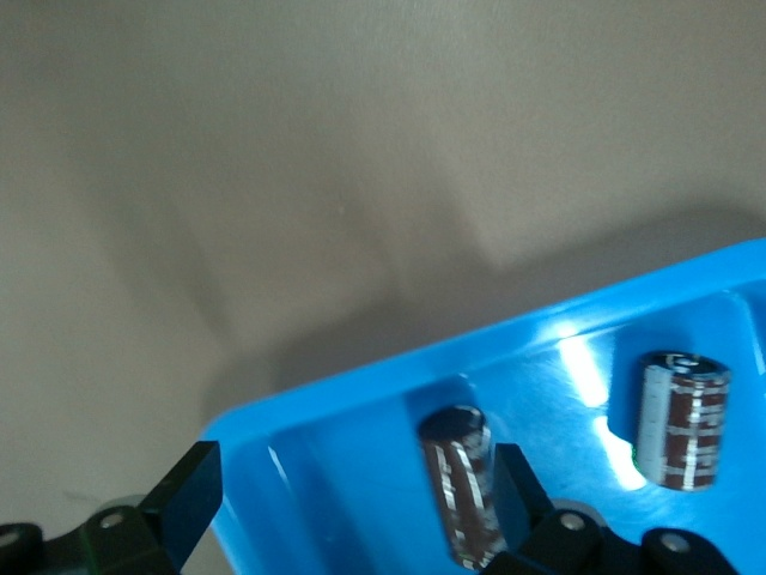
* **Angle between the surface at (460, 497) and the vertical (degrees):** 79
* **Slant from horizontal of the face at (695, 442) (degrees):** 2
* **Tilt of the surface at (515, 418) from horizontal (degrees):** 0
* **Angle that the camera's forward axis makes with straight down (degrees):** 14
